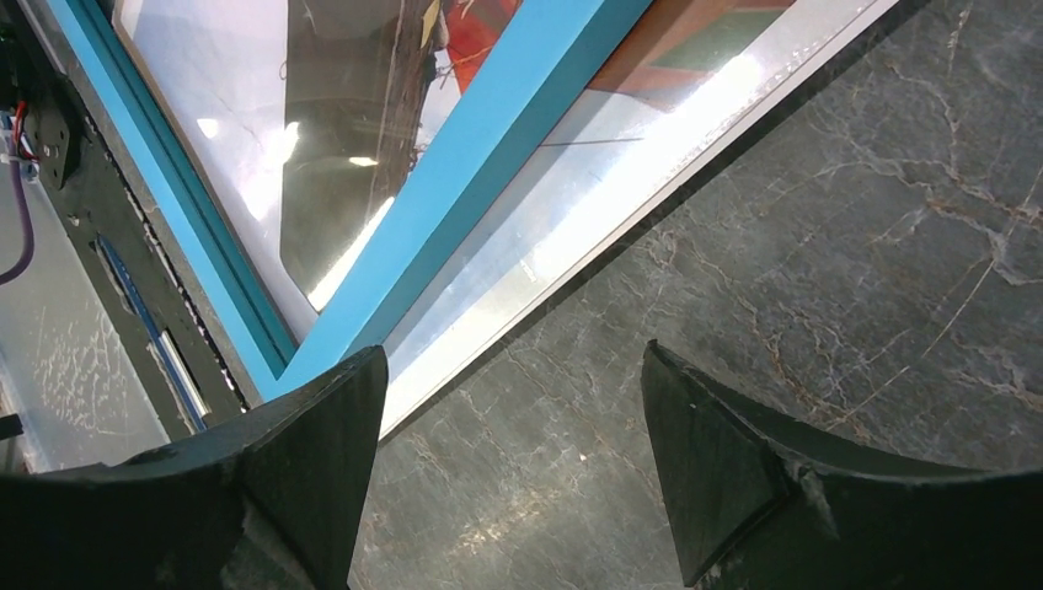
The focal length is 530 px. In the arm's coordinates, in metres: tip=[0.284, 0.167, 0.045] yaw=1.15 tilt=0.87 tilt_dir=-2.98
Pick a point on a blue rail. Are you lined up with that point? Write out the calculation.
Blue rail: pixel (492, 161)
Where the gripper would land if it went straight down: (577, 327)
Offset right in the image ≈ -0.019 m
Offset up in the image ≈ 0.055 m
Image right, in the arm's axes = (cos(yaw), sin(yaw)) = (cos(1.15), sin(1.15)) = (0.408, 0.913)
Image up, in the arm's axes = (-sin(yaw), cos(yaw)) = (-0.913, 0.408)
Move = offset right × image right + offset up × image up = -0.019 × (0.408, 0.913) + 0.055 × (-0.913, 0.408) = (-0.058, 0.005) m
New position = tip + move = (0.284, 0.167) + (-0.058, 0.005) = (0.226, 0.172) m
Length of the move = √((-0.058)² + 0.005²) = 0.058 m
Lined up (within 0.02 m)? 0.058 ≥ 0.02, so no
